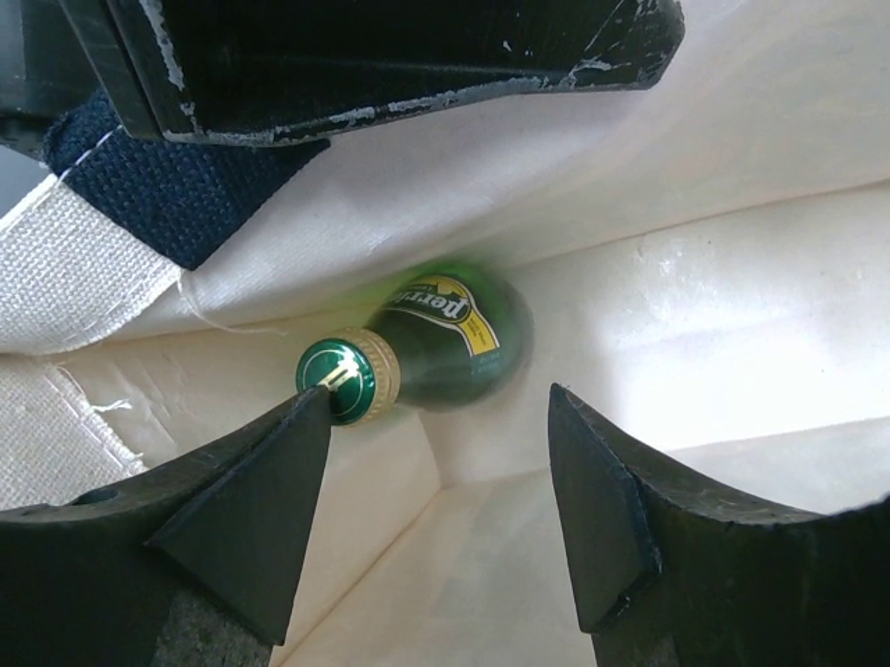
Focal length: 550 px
Please indicate whether the shiny cap seen at x=353, y=361 is to the right or left of the gripper jaws in the image. -> Left.
In the camera's frame, what displacement brings the shiny cap seen at x=353, y=361 to where the bottle seen at x=449, y=336 is? Give left/right, up/down and forward/back. -> Right: 1.0 in; up: 0.2 in; forward: 2.0 in.
